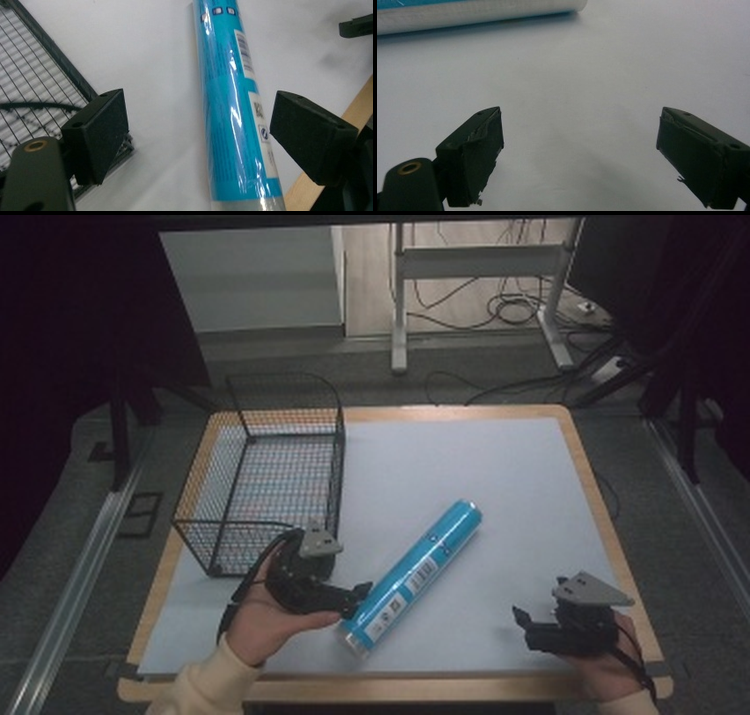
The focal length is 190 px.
The camera sees the blue tube seen at (237, 109) at a depth of 17.0 cm.
Seen from the camera, the spot at pixel (175, 162) lies at a depth of 20.5 cm.
The depth at the spot at pixel (197, 135) is 21.7 cm.
With the spot at pixel (242, 149) set to zero depth, the spot at pixel (205, 14) sits at 5.9 cm.
Taking depth into account, the spot at pixel (205, 14) and the blue tube seen at (237, 109) are 12.1 cm apart.
